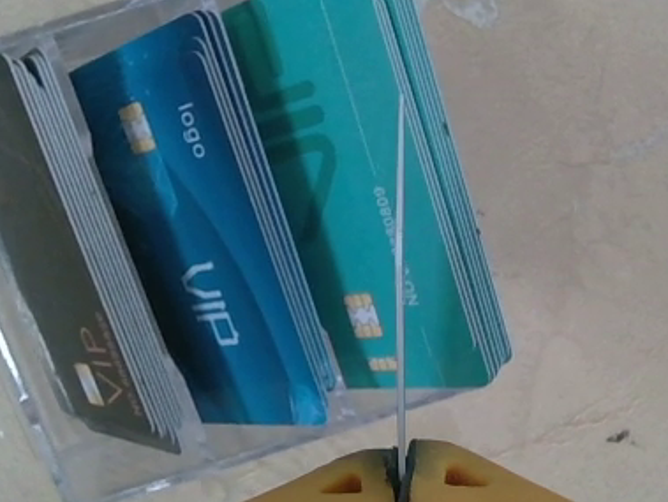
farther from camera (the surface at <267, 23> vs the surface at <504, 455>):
the surface at <504, 455>
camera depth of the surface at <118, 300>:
15.2 cm
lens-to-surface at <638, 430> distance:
23.9 cm
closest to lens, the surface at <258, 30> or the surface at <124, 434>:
the surface at <258, 30>
